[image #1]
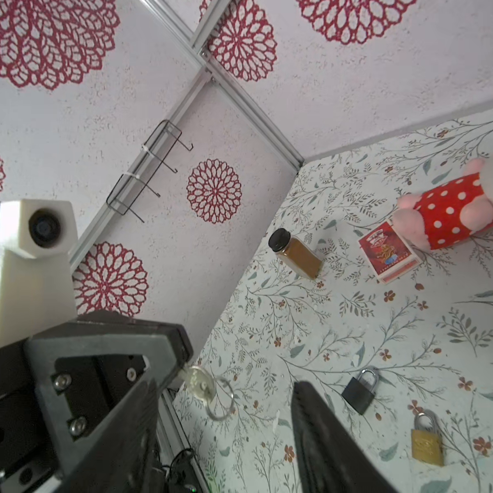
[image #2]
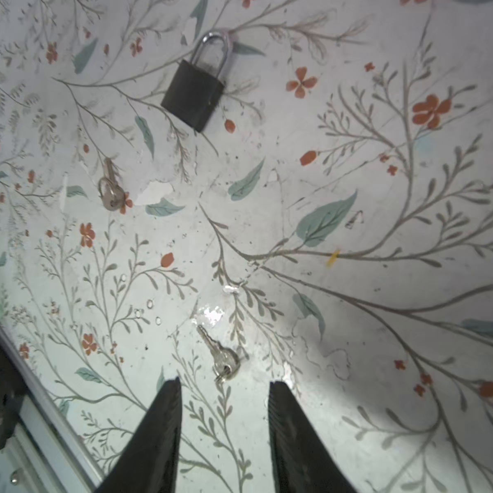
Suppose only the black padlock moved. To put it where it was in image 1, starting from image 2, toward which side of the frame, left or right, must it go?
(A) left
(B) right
(B) right

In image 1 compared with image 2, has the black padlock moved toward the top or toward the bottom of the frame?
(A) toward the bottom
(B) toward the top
(A) toward the bottom

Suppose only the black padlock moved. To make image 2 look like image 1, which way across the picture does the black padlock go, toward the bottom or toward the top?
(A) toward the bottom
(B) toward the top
(A) toward the bottom

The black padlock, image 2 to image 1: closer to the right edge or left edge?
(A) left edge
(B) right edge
(B) right edge

